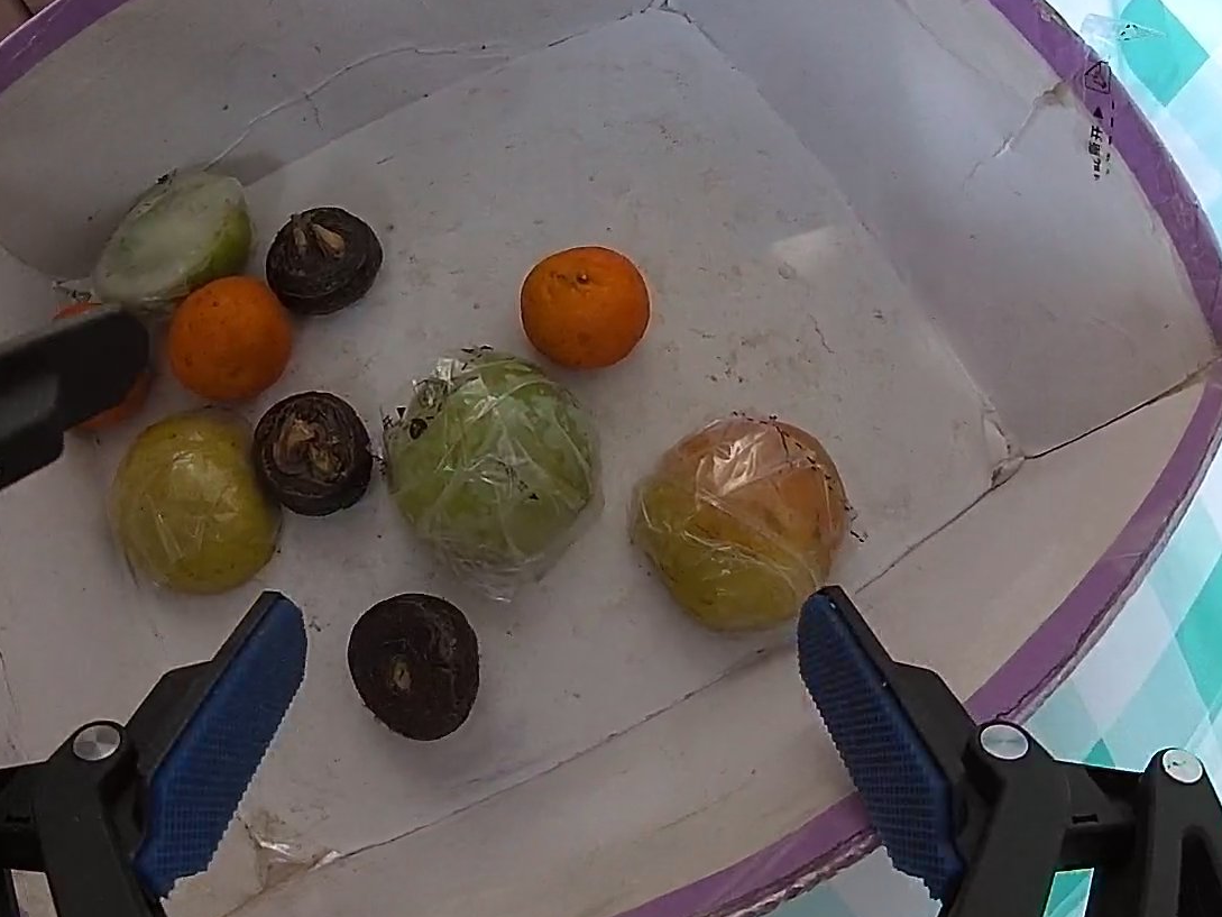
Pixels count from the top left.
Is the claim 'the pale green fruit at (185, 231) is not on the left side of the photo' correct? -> no
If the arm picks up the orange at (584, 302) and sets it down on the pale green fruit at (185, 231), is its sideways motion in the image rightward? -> no
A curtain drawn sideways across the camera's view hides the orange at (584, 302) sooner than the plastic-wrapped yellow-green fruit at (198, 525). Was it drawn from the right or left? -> right
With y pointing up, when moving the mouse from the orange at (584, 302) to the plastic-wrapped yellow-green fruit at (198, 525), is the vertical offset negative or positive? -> negative
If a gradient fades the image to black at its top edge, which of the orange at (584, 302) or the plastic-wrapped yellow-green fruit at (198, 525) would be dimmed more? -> the orange
